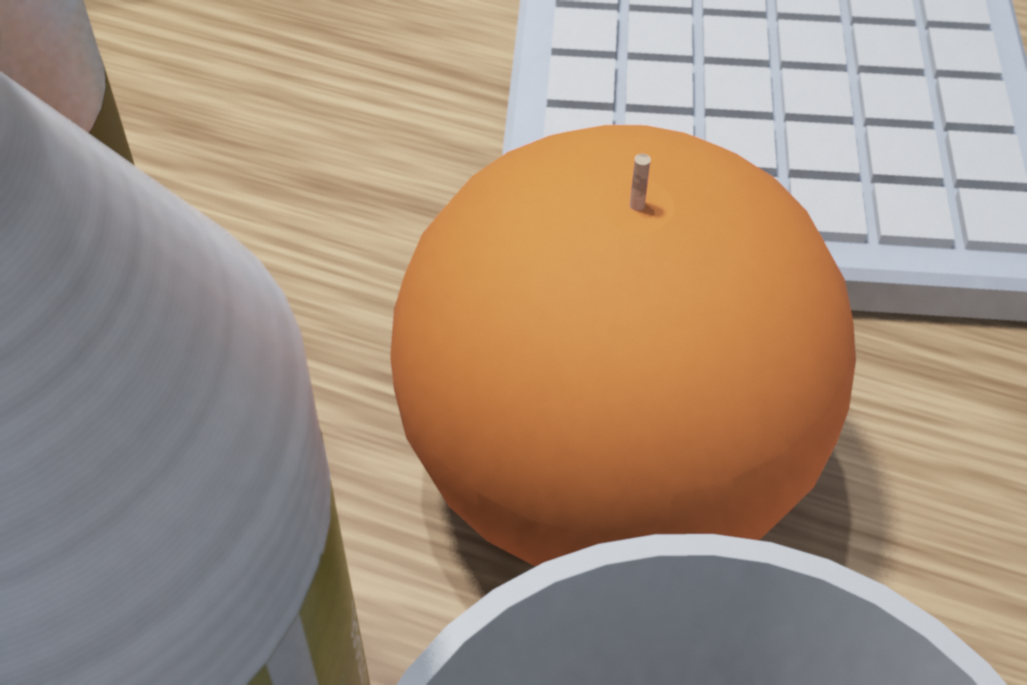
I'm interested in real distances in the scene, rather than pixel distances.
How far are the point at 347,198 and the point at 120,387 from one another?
216mm

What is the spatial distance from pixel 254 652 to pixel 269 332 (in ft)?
0.100

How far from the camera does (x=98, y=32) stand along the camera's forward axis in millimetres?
353

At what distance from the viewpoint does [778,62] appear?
32.6cm

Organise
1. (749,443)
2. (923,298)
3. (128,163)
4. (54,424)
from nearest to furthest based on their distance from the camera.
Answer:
1. (54,424)
2. (128,163)
3. (749,443)
4. (923,298)

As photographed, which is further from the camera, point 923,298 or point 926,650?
point 923,298

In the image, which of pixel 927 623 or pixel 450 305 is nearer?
pixel 927 623

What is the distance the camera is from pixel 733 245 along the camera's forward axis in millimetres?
206

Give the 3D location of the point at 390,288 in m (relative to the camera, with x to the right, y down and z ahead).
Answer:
(-0.028, -0.012, 0.298)

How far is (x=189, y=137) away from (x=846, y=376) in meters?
0.185

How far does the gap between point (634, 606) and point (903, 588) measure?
0.102 m

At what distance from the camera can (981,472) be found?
0.883ft

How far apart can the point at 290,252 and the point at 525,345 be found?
4.65 inches

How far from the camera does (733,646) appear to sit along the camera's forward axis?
0.177 m

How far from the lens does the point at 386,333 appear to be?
0.290m

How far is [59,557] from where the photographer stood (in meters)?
0.102

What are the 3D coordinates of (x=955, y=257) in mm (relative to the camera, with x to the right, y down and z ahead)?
(97, -19, 287)

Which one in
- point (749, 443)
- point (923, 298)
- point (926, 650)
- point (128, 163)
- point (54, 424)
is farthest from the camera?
point (923, 298)

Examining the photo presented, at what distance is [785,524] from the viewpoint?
0.261 m

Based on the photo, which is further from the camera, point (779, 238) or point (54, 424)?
point (779, 238)

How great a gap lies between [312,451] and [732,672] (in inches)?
3.23

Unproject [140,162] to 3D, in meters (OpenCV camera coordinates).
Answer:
(-0.092, -0.045, 0.323)

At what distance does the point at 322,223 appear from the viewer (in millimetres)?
311
